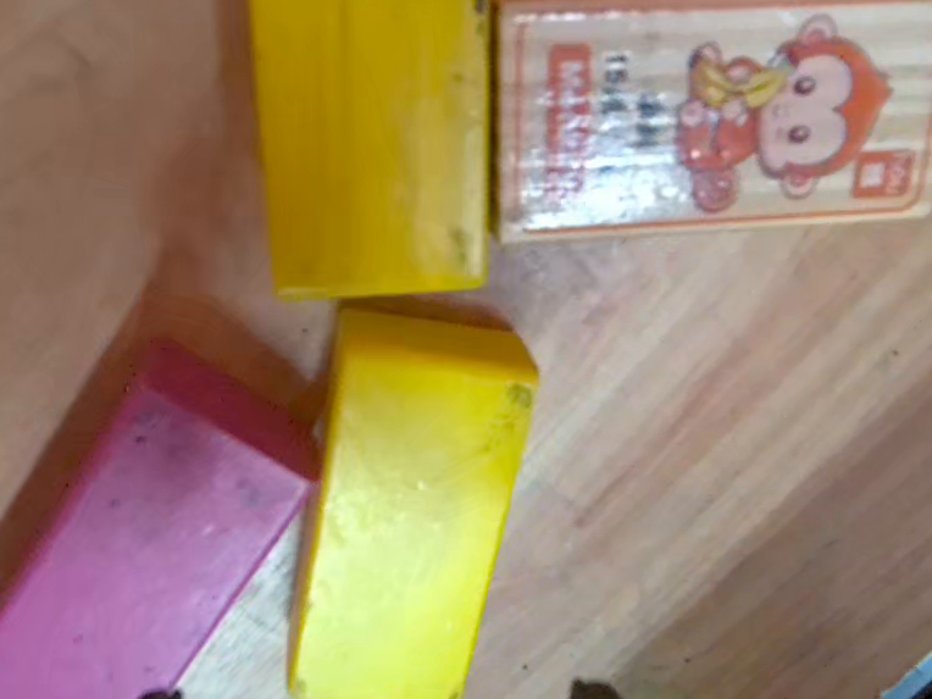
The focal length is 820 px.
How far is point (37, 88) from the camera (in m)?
0.11
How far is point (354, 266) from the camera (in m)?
0.11
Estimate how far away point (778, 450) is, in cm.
14.2
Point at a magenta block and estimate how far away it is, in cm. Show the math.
Position in the image: (198, 475)
Endpoints: (53, 520), (222, 618)
Apparent size = √((222 - 53)² + (618 - 520)²) = 195 px
Real size ≈ 2.9 cm
Distance = focal length · real size / apparent size = 820 · 2.9 / 195 = 12.2 cm
